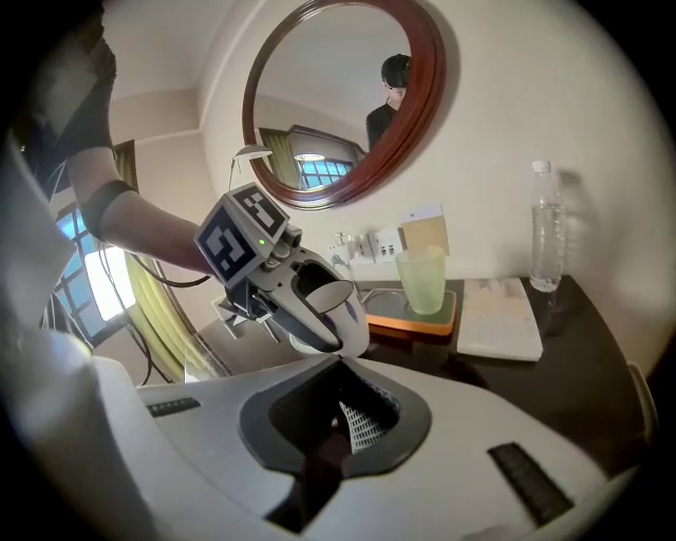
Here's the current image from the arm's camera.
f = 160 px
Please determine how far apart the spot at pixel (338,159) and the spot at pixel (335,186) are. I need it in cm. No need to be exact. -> 8 cm
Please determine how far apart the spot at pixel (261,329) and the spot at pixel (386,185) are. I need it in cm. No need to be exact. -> 51 cm
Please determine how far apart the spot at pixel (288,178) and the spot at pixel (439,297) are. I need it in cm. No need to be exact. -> 59 cm
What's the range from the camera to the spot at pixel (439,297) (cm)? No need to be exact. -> 23 cm
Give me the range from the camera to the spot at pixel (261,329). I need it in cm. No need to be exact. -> 42 cm
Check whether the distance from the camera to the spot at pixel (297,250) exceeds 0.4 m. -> Nope
